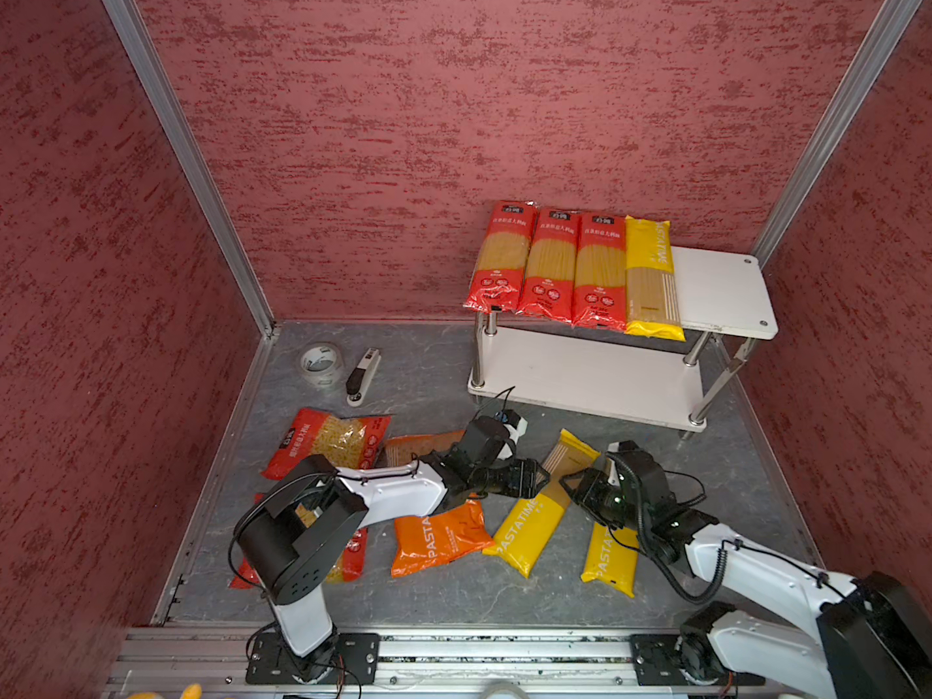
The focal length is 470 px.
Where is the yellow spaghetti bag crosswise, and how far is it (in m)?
(651, 299), 0.757 m
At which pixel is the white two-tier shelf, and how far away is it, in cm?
(541, 363), 107.2 cm
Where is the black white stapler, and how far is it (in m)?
(360, 379), 1.077 m
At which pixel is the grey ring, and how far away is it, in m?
(500, 684), 0.756 m
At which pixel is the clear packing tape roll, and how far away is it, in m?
(322, 362), 1.146 m
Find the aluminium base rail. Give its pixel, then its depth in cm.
(381, 678), 75.4 cm
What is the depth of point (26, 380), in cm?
59.5
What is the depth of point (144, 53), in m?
0.768
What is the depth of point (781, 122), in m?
0.880
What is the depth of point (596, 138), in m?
0.887
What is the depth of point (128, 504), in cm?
77.1
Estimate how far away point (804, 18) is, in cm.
74.9
